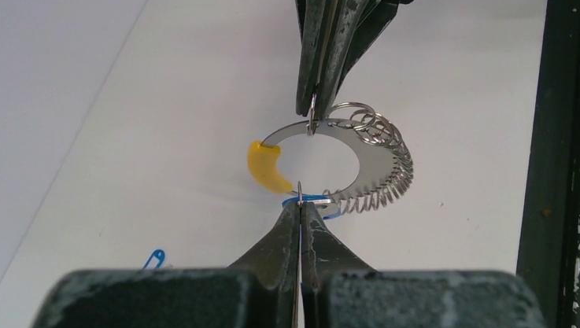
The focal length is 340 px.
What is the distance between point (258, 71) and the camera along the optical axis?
505 mm

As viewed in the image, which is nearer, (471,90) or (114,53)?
(471,90)

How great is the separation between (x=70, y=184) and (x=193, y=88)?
27.0cm

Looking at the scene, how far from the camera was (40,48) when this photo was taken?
1.877 ft

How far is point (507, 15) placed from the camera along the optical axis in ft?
1.224

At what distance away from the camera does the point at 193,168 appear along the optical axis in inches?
19.12

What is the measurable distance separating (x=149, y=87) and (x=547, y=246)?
0.603 m

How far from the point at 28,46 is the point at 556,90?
28.83 inches

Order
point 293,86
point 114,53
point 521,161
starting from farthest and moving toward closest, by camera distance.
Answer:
1. point 114,53
2. point 293,86
3. point 521,161

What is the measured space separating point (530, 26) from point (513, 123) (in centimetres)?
12.1

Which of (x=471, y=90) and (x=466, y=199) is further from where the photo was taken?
(x=471, y=90)

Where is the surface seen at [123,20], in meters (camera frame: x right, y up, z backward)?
(-0.327, 0.283, -0.686)

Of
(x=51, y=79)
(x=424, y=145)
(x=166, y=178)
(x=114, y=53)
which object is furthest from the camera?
(x=114, y=53)

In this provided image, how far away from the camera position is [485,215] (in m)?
0.306

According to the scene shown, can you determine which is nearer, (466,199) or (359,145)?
(359,145)

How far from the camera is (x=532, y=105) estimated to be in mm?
326

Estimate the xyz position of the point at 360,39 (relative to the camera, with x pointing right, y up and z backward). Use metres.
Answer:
(0.033, 0.059, -0.161)

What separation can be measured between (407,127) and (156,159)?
1.209 ft

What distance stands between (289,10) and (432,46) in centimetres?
23.7

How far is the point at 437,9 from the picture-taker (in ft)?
1.359

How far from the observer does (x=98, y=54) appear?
2.142 ft

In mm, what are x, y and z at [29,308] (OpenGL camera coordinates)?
(-385, -215, -512)

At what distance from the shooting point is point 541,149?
0.314m
